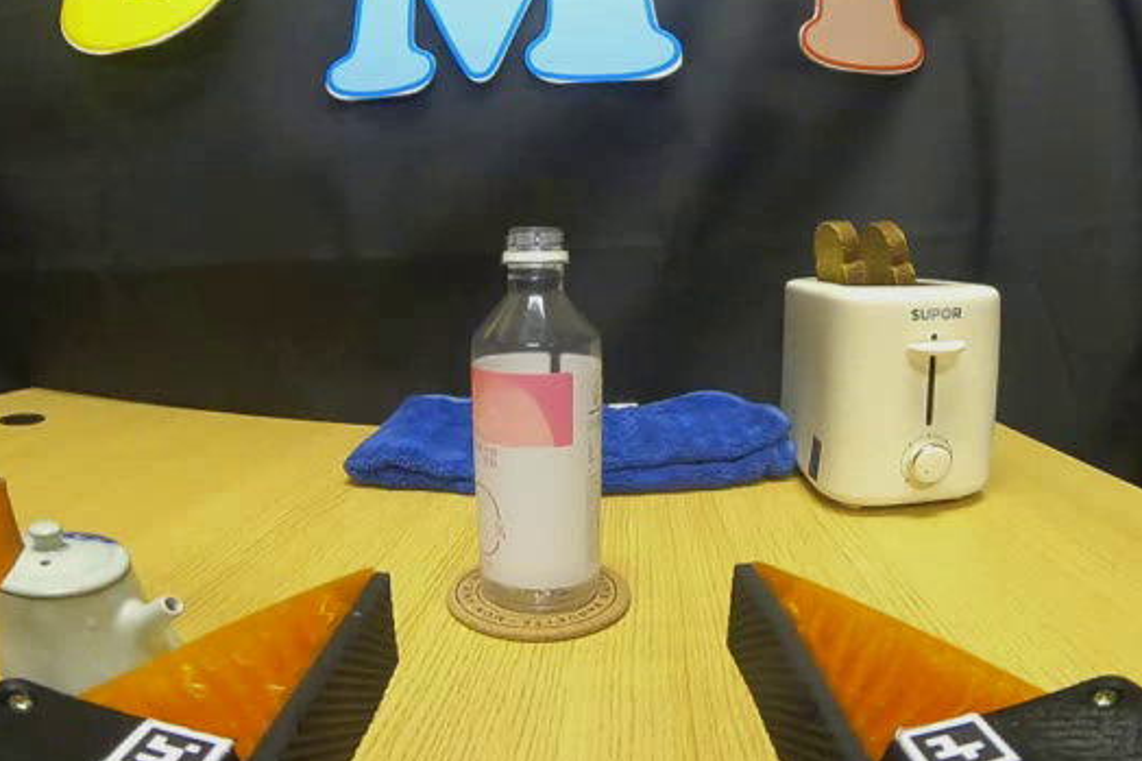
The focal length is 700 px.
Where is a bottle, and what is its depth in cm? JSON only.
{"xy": [539, 345], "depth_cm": 28.0}
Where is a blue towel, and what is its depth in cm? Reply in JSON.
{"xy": [694, 443], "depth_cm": 49.2}
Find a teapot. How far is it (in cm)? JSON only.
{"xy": [83, 629], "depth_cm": 15.8}
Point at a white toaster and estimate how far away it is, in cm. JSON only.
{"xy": [888, 404], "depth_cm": 38.7}
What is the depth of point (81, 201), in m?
0.706
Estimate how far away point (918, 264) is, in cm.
62.6
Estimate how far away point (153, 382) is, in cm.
72.1
